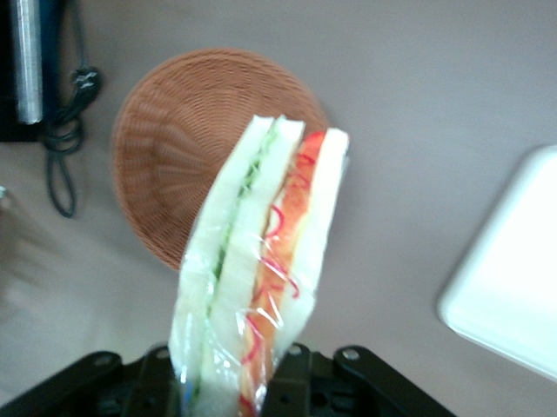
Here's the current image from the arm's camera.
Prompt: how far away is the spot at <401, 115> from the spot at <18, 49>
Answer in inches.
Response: Around 18.0 in, point to point.

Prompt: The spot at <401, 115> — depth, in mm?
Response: Around 423 mm.

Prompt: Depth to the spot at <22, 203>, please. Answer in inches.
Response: Approximately 22.1 in.

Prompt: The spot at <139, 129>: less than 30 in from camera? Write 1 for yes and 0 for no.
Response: 1

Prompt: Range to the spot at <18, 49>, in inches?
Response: The spot at <18, 49> sits about 15.1 in away.

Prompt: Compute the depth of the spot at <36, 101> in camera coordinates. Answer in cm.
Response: Roughly 41.2 cm from the viewpoint.

